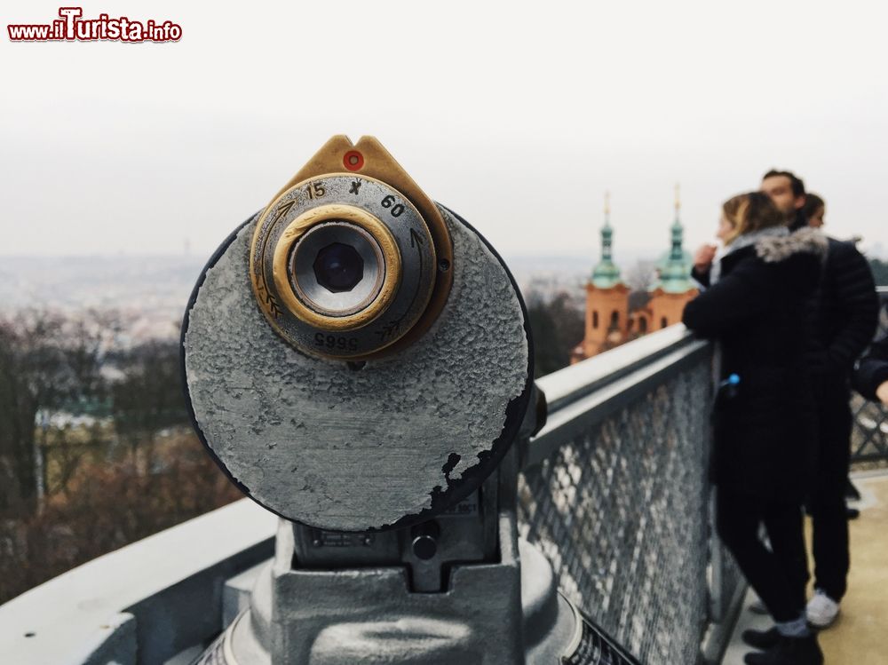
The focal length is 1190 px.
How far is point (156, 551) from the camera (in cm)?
74.6
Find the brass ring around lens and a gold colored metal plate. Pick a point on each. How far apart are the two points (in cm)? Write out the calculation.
Brass ring around lens: at (358, 221), depth: about 54.3 cm
Gold colored metal plate: at (415, 199), depth: about 56.6 cm
Offset across the image: about 2.8 cm
Depth offset = 56.6 - 54.3 = 2.3 cm
Total distance = sqrt(offset across the image^2 + depth offset^2) = sqrt(2.8^2 + 2.3^2) = 3.6 cm
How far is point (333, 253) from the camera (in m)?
0.56
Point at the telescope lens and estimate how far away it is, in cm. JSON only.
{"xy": [336, 268], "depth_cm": 55.8}
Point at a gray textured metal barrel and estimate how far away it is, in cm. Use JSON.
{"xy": [367, 410], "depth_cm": 58.4}
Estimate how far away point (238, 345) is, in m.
0.58
